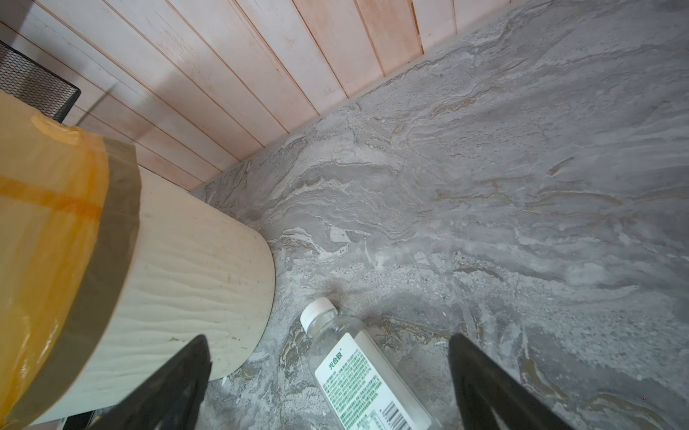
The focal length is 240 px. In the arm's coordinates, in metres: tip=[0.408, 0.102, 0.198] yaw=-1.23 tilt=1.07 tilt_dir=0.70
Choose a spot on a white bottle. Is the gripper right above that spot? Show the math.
White bottle: at (371, 400)
Going straight down, the gripper lands at: (428, 348)
Offset right in the picture: about -0.043 m
Offset up in the picture: about -0.036 m
Picture right, in the arm's axes = (cos(yaw), sin(yaw)) = (cos(-1.23), sin(-1.23)) = (0.334, -0.942)
Picture up, in the arm's axes = (-sin(yaw), cos(yaw)) = (0.942, 0.334)
Move = offset right * picture right + offset up * picture up = -0.043 * (0.334, -0.942) + (-0.036) * (0.942, 0.334) = (-0.048, 0.028) m
Target = tip + move = (0.408, 0.102) + (-0.048, 0.028) = (0.360, 0.130) m
Distance to move = sqrt((-0.048)^2 + 0.028^2) = 0.056 m
Lined up (within 0.02 m)? 0.056 >= 0.02, so no
